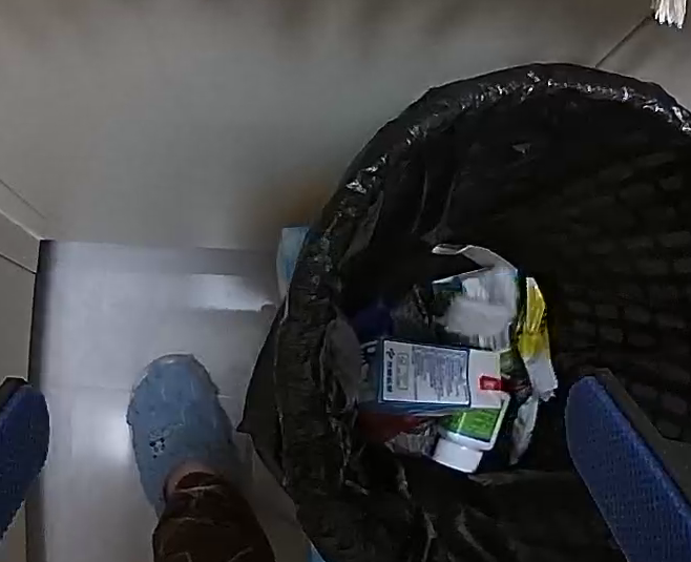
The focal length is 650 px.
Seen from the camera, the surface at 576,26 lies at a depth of 25.3 cm.
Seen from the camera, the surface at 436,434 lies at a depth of 48.3 cm.
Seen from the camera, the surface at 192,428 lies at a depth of 79.2 cm.
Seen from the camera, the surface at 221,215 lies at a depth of 60.2 cm.
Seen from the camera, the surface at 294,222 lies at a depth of 60.6 cm.
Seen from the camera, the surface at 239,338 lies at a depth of 86.3 cm.
